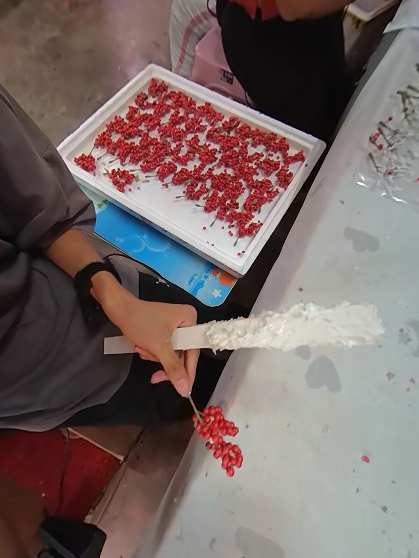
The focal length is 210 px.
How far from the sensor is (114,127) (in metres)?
0.602

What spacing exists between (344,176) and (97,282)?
426 mm

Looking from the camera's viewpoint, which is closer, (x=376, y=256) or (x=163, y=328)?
(x=163, y=328)

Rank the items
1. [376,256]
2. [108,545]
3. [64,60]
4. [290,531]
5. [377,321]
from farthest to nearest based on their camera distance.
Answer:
[64,60], [108,545], [376,256], [290,531], [377,321]

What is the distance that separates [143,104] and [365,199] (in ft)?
2.218

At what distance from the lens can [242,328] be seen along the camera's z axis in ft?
0.648

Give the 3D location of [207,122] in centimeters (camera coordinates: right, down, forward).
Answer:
(-0.7, -46.9, 62.3)

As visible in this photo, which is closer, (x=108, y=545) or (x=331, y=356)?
(x=331, y=356)

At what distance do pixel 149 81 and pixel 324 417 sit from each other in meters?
0.952

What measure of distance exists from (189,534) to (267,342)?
0.784 feet

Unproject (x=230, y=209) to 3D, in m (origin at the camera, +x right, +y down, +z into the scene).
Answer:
(0.053, -0.175, 0.523)

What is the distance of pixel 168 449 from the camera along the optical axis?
82.8 cm

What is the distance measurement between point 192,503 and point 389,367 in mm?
298

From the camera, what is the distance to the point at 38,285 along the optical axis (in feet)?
1.093

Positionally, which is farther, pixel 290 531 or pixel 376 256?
pixel 376 256

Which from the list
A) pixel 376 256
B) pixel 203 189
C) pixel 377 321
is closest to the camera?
pixel 377 321

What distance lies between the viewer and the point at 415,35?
1.485 ft

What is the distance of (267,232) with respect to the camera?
489mm

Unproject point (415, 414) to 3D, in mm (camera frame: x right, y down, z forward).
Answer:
(263, 172, 265)

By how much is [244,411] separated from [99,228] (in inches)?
21.42

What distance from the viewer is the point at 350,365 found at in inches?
10.91

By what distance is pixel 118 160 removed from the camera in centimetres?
57.6

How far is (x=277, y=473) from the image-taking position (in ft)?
0.805
